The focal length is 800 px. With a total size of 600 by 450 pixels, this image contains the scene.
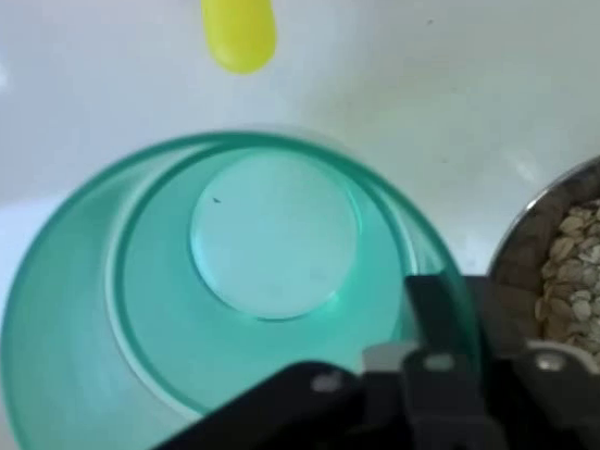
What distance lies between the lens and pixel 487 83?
0.29 m

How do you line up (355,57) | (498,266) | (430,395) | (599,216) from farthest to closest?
(355,57) → (599,216) → (498,266) → (430,395)

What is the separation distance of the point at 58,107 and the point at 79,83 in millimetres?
14

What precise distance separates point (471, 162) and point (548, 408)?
0.20 meters

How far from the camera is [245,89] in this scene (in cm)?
30.8

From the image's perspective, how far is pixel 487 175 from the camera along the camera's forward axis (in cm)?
30.2

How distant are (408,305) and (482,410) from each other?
4.8 centimetres

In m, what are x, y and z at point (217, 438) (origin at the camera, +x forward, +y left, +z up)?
(0.105, 0.011, -0.028)

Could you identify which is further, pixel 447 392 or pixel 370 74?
pixel 370 74

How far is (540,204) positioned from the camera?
25.1 centimetres

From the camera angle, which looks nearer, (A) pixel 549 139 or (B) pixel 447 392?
(B) pixel 447 392

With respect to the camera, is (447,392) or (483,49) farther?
(483,49)

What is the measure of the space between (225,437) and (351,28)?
8.61 inches

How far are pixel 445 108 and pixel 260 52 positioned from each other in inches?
3.39

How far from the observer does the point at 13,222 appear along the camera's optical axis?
33.2cm

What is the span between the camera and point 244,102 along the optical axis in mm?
309

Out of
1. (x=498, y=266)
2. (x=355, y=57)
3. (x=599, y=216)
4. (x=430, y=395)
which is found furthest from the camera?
(x=355, y=57)

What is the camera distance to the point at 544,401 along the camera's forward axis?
0.12 metres

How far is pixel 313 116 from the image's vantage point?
307 millimetres

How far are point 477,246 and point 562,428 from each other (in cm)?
20.6

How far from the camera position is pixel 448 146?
30.2 centimetres

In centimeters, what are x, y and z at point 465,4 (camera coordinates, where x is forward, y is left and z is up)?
(29.0, -6.0, 7.9)

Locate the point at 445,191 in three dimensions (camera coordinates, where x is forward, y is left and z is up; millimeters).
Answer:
(306, -56, 13)
